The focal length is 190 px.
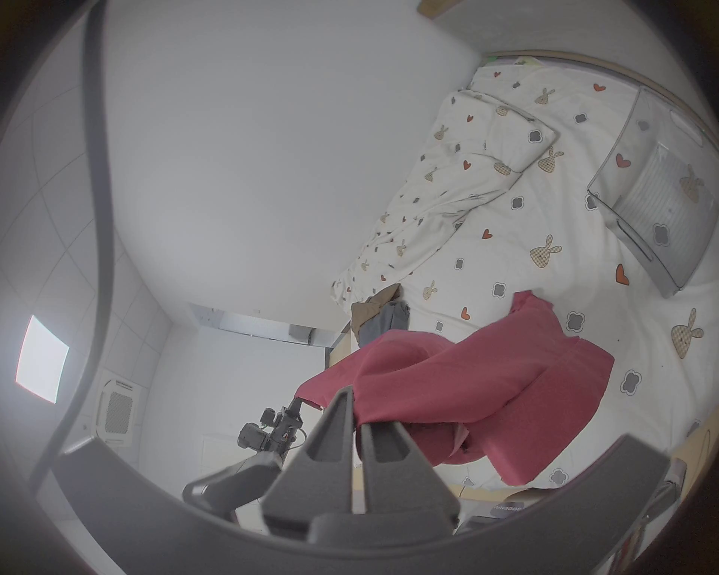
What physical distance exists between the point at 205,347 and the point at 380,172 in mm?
3683

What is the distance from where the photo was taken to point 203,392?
7.598 feet

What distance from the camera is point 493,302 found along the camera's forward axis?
0.489 meters

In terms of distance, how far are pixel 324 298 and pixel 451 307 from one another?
159.7cm

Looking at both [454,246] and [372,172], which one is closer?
[454,246]

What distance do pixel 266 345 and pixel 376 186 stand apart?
10.633 ft

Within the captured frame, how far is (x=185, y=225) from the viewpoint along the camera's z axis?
3.892ft

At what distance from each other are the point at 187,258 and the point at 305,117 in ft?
5.283

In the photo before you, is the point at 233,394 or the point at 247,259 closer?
the point at 247,259

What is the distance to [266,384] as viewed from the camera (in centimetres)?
283.8

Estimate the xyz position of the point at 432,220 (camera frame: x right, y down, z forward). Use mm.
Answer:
(291, -269, 715)

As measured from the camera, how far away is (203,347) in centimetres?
272.7

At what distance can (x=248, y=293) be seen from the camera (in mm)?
1941

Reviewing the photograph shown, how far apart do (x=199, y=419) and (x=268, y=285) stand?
2486 mm

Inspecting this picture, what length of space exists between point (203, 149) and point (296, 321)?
205.1 centimetres

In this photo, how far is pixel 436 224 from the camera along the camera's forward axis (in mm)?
715

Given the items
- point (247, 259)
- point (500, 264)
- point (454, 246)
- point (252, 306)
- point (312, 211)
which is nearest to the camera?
point (500, 264)

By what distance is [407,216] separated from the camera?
38.84 inches

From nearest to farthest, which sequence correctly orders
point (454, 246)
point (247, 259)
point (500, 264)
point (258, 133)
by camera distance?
point (500, 264) → point (454, 246) → point (258, 133) → point (247, 259)

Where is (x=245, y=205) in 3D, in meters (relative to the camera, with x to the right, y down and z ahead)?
(-0.778, -0.573, 1.161)

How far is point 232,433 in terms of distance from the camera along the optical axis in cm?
214.3

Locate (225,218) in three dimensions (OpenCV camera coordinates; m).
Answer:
(-0.976, -0.518, 1.210)

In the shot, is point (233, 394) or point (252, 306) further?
point (233, 394)
